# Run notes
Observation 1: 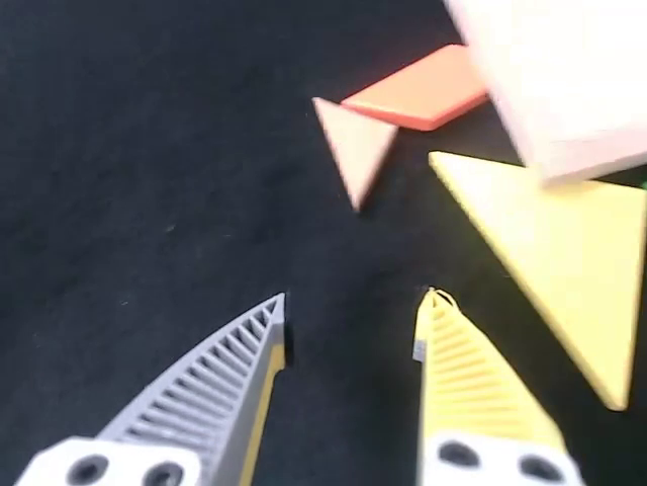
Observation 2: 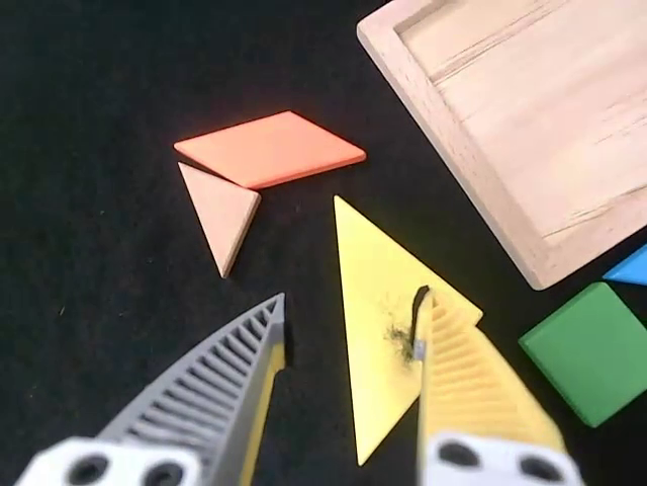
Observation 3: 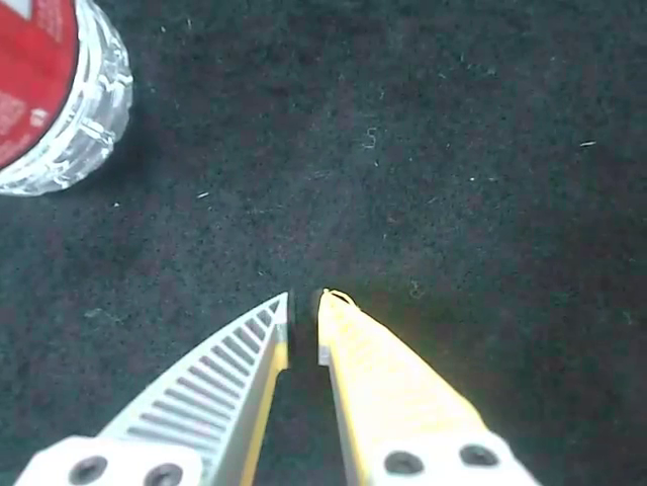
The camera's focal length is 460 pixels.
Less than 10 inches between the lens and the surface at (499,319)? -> Yep
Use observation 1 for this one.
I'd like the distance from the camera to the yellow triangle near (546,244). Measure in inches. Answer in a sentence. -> Measured from the camera, the yellow triangle near (546,244) is 5.9 inches away.
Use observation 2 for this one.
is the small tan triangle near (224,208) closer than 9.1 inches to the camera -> Yep
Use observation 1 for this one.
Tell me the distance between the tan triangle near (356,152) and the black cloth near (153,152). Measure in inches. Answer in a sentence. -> The tan triangle near (356,152) and the black cloth near (153,152) are 3.3 inches apart.
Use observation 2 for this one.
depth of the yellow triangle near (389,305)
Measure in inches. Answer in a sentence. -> The distance from the camera to the yellow triangle near (389,305) is 6.7 inches.
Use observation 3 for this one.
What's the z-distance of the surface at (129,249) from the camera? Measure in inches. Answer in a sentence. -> From where the picture was taken, the surface at (129,249) is about 5.4 inches away.
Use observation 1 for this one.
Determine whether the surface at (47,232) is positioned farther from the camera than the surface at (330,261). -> Yep
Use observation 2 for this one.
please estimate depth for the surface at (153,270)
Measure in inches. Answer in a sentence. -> The surface at (153,270) is at a depth of 7.1 inches.
